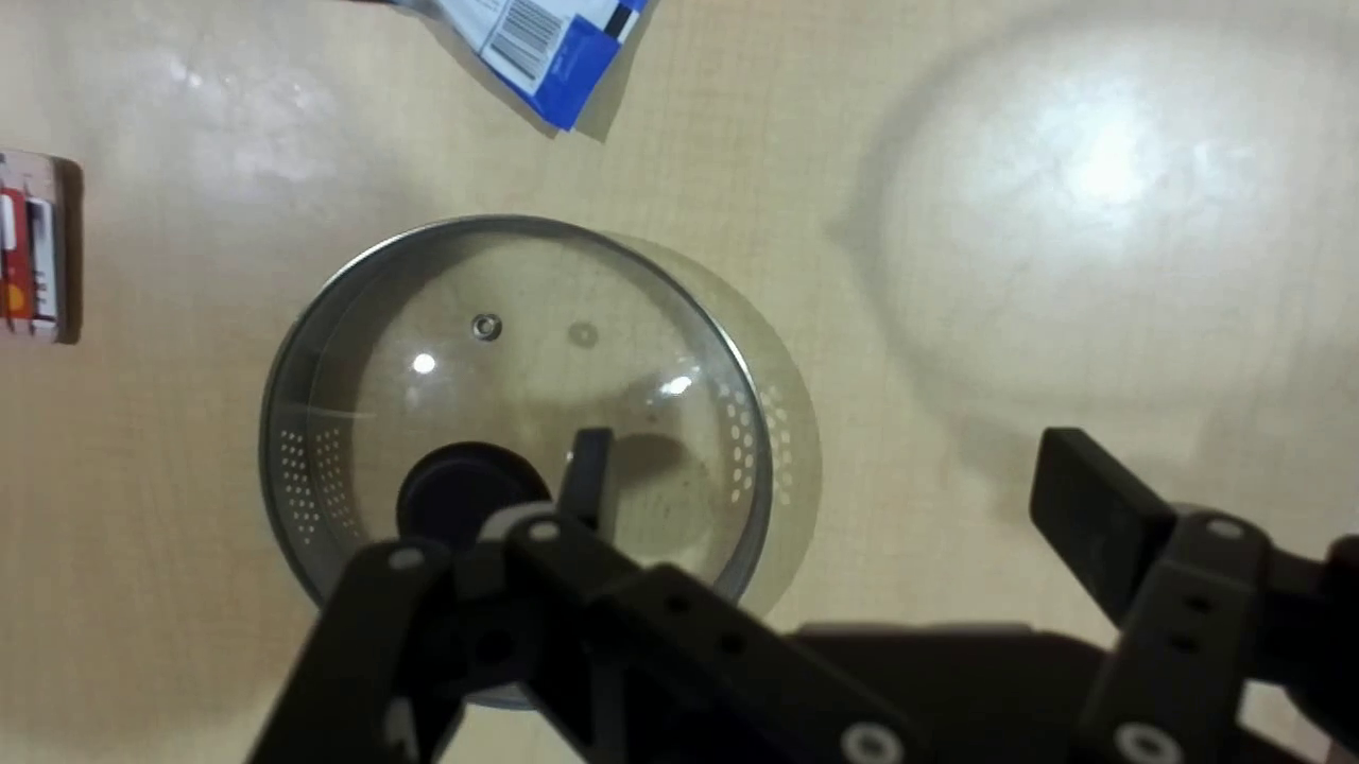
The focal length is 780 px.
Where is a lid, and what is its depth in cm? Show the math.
Pixel: (502, 335)
Edge pixels: (264, 409), (758, 406)
Apparent size = √((758 - 264)² + (409 - 406)²) = 494 px
Real size ≈ 20.3 cm
Distance from the camera = focal length × real size / apparent size = 780 × 20.3 / 494 = 32.1 cm
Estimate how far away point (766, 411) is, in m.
0.33
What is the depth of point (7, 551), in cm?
36.7
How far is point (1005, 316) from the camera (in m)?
0.32
